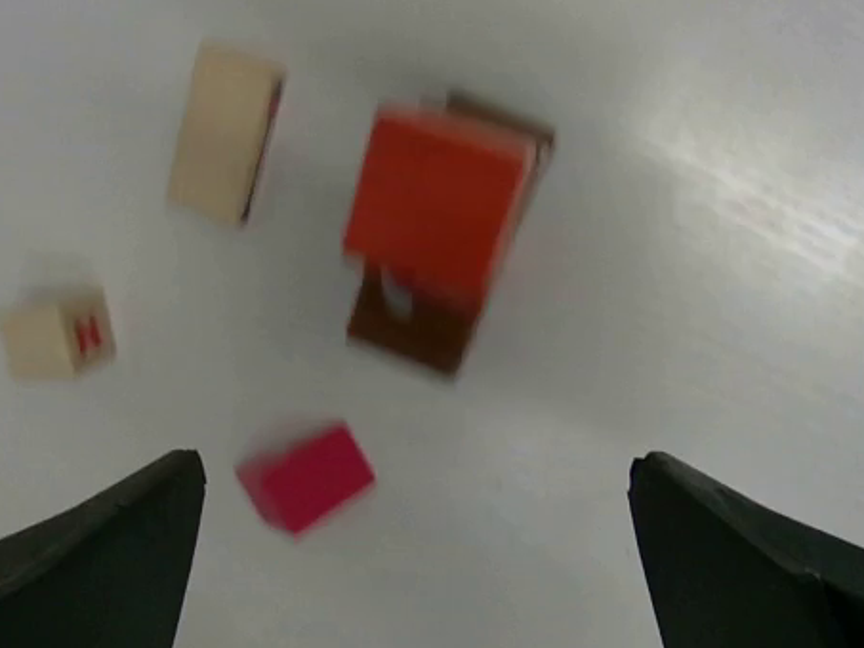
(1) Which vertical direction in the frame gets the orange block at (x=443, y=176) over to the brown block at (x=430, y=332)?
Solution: Down.
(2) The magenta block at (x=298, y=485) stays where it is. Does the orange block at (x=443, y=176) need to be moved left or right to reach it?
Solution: Left.
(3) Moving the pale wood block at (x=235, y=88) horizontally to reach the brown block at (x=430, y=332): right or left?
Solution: Right.
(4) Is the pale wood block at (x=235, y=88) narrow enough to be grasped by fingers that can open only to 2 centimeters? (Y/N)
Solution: N.
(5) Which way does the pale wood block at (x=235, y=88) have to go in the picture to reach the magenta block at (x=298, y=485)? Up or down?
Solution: Down.
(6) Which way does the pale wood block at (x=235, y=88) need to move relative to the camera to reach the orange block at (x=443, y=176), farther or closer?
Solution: Closer.
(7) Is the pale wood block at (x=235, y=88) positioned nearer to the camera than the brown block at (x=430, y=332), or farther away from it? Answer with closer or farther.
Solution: Farther.
